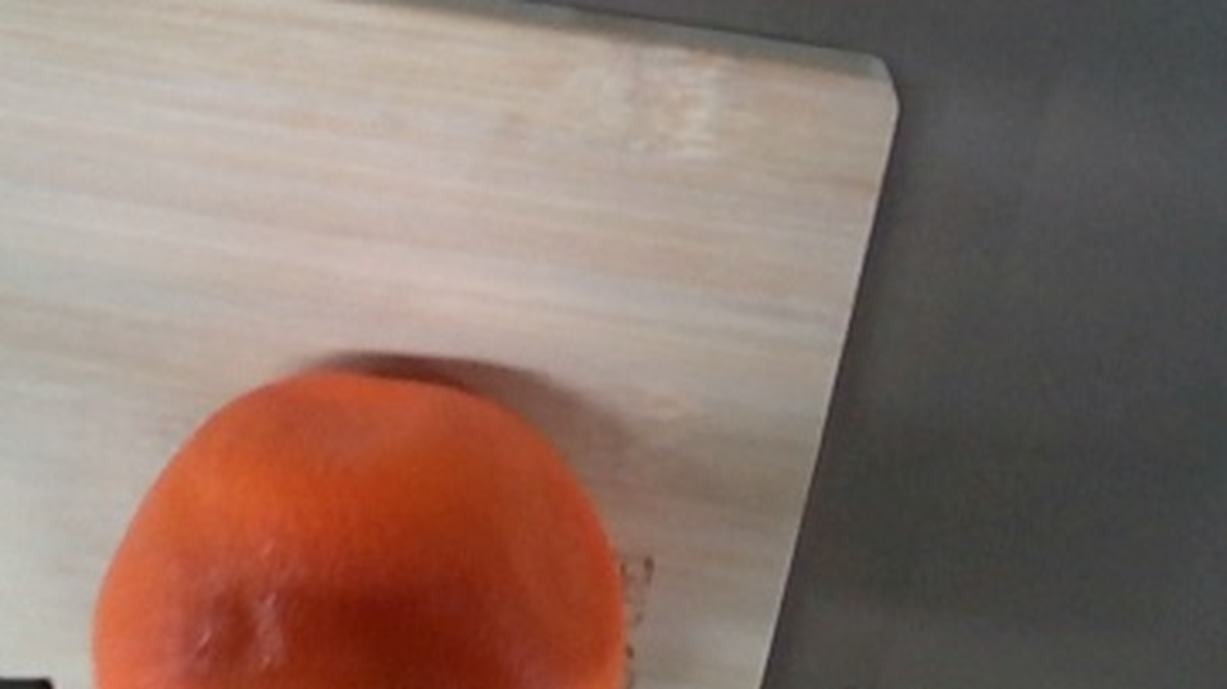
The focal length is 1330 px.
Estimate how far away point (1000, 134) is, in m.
0.199
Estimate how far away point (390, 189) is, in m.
0.200
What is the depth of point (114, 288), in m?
0.212
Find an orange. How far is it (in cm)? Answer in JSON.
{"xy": [366, 632], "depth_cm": 16.5}
